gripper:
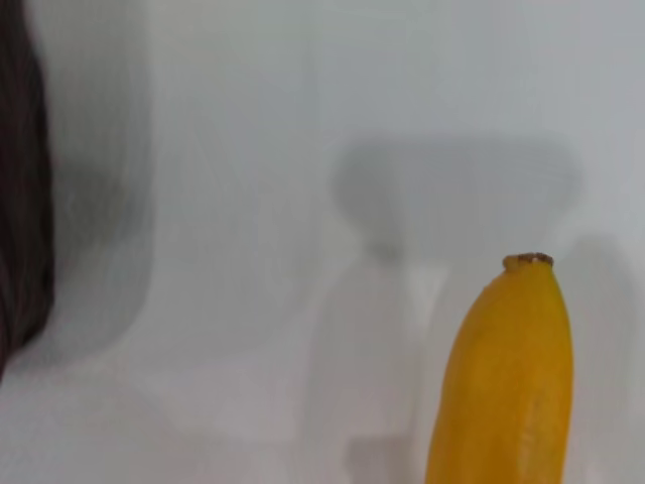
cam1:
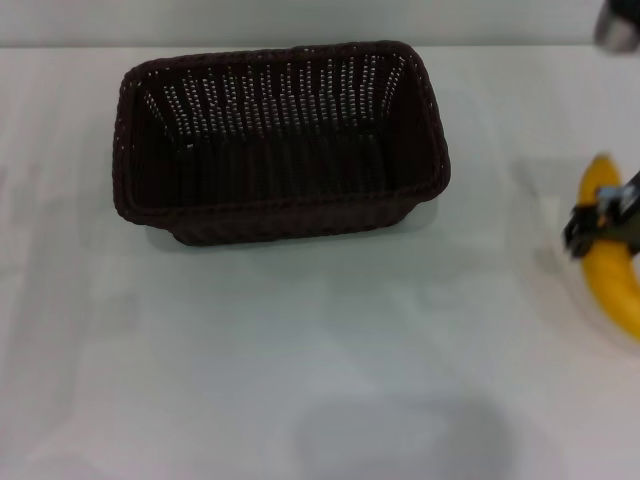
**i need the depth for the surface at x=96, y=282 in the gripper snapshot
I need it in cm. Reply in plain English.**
27.7 cm.

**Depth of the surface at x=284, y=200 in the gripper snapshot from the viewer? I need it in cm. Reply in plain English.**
Approximately 28.3 cm.

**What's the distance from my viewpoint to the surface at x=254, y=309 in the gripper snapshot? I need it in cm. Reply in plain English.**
Close to 28.1 cm.

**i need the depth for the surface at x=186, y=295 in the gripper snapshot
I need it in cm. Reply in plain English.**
Roughly 27.9 cm.

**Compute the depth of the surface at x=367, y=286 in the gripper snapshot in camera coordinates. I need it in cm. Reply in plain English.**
The depth is 28.5 cm.

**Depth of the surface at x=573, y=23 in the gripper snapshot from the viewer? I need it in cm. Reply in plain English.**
It's 29.6 cm away.

